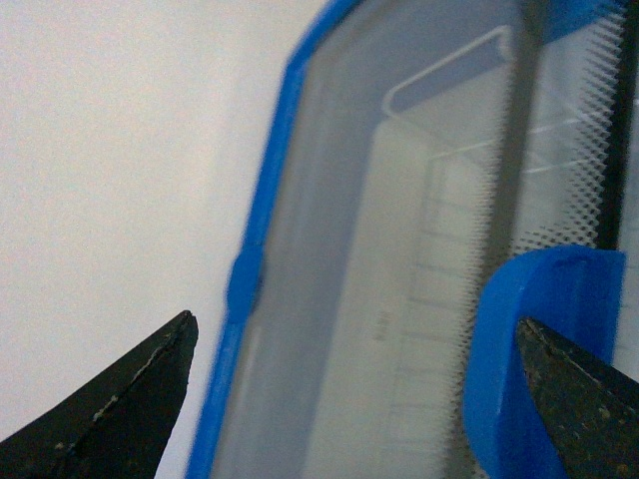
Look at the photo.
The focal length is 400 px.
Q: How far apart sideways are the gripper tips and the handle at (539, 349), and in what direction?
A: 0.041 m to the right
